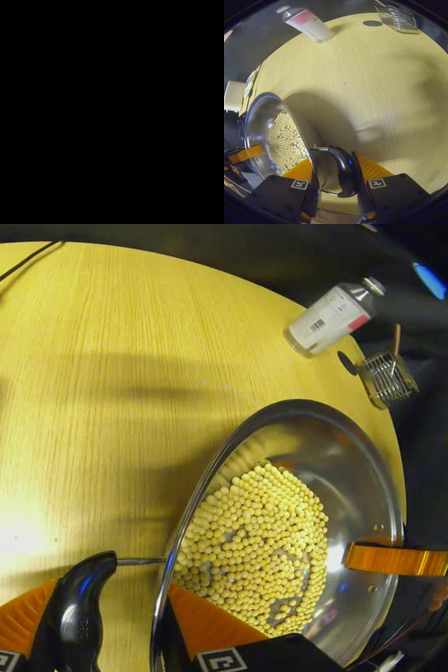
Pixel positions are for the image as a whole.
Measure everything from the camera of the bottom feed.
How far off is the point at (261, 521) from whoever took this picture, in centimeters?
21
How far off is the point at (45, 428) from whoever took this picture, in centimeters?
14
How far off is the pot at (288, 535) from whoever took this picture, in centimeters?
22
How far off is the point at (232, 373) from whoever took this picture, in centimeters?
26
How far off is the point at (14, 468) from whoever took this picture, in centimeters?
13
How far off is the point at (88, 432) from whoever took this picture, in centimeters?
16
